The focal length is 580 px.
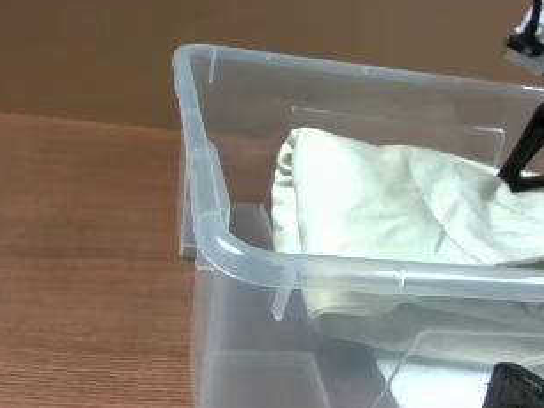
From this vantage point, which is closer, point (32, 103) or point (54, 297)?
point (54, 297)

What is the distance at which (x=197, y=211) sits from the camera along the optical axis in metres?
0.224

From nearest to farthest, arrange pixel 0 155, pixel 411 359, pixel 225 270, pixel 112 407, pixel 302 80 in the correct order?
pixel 225 270, pixel 411 359, pixel 112 407, pixel 302 80, pixel 0 155

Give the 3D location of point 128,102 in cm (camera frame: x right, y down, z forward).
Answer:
(-15.1, -10.7, 58.8)

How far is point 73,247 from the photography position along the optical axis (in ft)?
1.320

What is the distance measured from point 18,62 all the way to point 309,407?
45.3 cm

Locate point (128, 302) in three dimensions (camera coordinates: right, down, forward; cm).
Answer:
(-9.3, 6.3, 36.5)

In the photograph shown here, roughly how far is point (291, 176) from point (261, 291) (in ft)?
0.689

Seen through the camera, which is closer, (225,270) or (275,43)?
(225,270)

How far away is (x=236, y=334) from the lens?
0.225 metres

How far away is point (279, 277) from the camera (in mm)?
203

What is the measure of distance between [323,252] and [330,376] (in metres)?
0.108

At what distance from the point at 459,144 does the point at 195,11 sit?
0.896 feet

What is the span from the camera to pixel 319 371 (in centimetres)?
24.6

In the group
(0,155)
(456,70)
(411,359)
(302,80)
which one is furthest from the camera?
(456,70)

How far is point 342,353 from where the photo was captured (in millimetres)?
240

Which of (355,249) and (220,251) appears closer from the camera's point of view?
(220,251)

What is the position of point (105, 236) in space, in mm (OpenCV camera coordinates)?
(-125, 25, 421)

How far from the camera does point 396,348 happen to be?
243 mm

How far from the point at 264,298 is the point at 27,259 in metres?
0.233

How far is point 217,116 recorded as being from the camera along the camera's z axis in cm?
44.6

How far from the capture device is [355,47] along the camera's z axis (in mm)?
601

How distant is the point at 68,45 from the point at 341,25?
27.3cm
